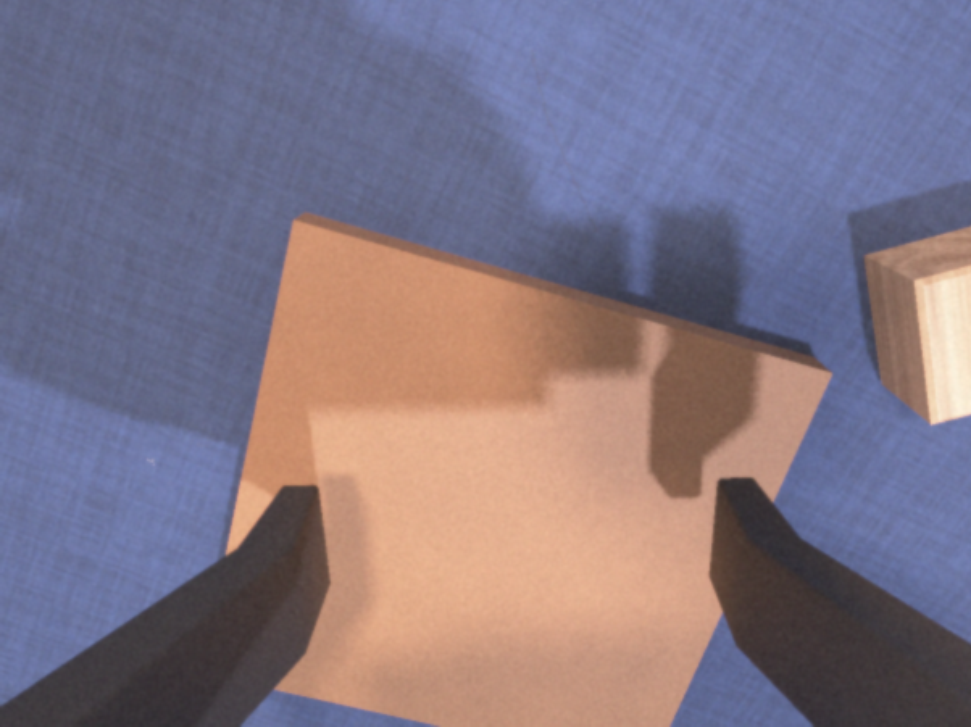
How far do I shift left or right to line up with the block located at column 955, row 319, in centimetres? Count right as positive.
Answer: 7
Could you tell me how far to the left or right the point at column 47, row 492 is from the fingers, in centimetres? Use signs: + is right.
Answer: -10
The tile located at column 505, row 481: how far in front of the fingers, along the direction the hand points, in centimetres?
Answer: 2
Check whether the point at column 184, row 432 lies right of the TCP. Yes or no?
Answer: no
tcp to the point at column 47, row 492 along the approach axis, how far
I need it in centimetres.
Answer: 3
